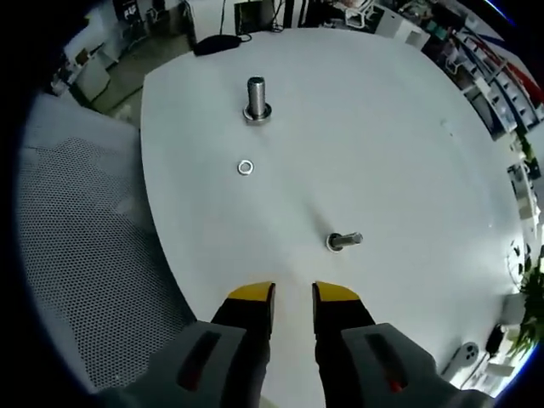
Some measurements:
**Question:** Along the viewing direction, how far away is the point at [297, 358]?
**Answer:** Its depth is about 14.7 cm.

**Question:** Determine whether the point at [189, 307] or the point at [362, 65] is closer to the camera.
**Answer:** The point at [189, 307] is nearer.

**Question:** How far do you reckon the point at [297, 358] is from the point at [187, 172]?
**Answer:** Somewhere around 25.4 cm.

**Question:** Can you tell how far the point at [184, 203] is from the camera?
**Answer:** About 18.2 cm.

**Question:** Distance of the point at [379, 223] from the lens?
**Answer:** The point at [379, 223] sits about 19.5 cm away.

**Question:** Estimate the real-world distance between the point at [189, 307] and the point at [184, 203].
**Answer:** Best guess: 11.9 cm.

